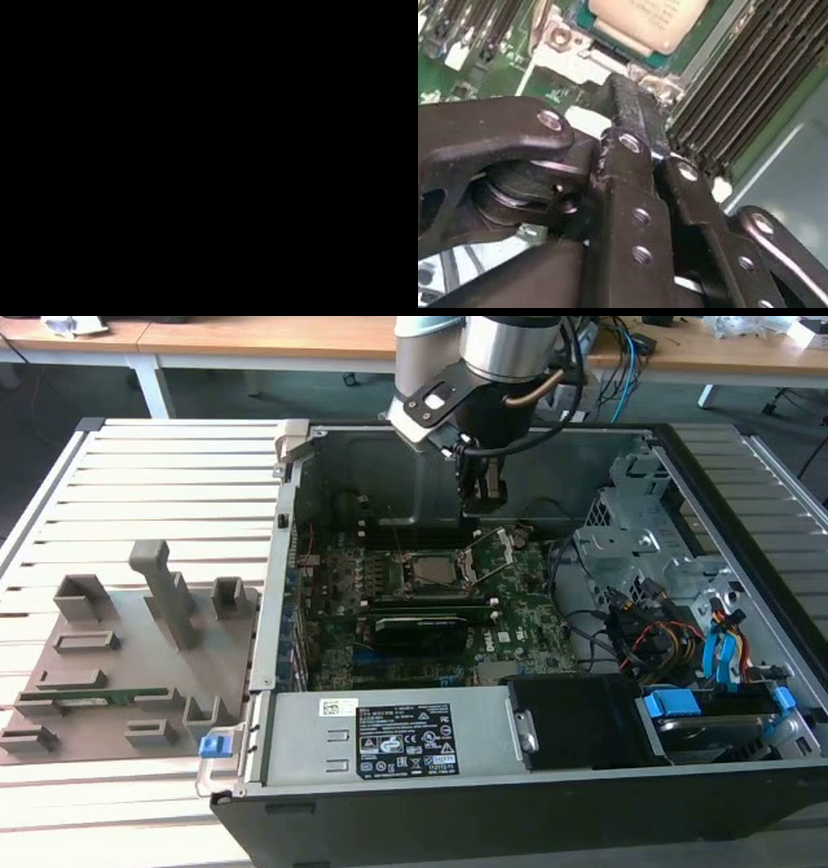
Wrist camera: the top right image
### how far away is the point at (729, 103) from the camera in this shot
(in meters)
Maybe 0.252 m.

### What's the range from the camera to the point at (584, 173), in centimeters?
11.2 cm from the camera.

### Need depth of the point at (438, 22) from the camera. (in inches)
Looks like 8.5 in.

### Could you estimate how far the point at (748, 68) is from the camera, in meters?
Its depth is about 0.244 m.

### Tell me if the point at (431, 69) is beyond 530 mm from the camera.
no

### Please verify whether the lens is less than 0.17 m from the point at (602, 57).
no

